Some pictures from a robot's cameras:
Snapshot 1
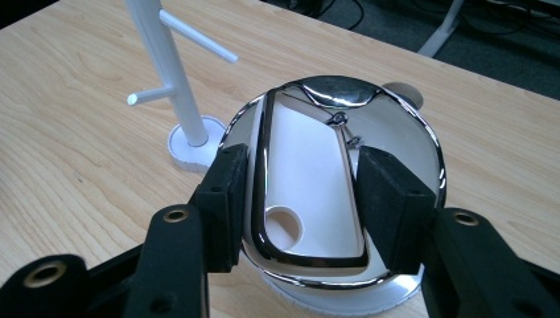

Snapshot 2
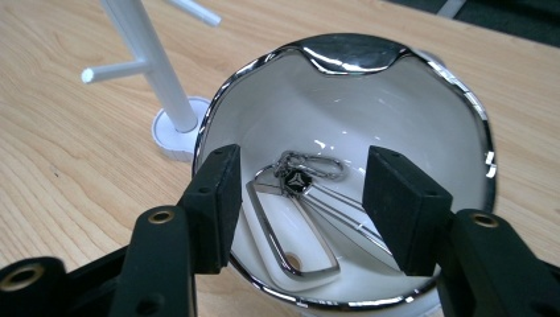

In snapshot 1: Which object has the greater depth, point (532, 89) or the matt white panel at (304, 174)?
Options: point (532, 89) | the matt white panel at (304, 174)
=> point (532, 89)
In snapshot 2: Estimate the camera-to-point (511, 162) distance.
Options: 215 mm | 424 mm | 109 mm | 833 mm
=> 215 mm
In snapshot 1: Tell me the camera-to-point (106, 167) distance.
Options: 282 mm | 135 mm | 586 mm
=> 282 mm
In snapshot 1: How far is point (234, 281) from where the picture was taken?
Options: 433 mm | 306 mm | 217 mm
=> 217 mm
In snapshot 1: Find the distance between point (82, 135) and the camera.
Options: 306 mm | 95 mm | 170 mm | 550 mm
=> 306 mm
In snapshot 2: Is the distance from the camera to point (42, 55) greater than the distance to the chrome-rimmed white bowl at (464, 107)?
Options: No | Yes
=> Yes
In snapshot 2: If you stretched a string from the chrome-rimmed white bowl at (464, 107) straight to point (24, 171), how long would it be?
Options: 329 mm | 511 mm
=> 329 mm
